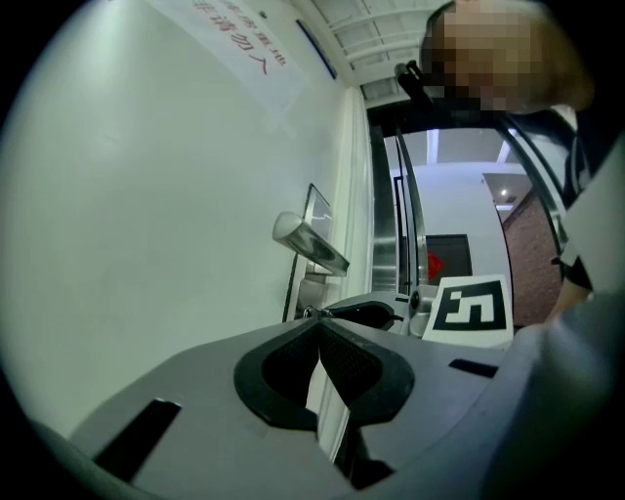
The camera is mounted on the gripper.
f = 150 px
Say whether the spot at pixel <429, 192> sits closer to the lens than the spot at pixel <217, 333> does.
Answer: No
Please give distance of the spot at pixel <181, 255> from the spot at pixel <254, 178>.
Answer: Roughly 4.0 inches.
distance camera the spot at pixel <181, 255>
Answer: About 3.3 inches from the camera.
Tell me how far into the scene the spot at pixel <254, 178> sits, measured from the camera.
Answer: 5.5 inches from the camera.
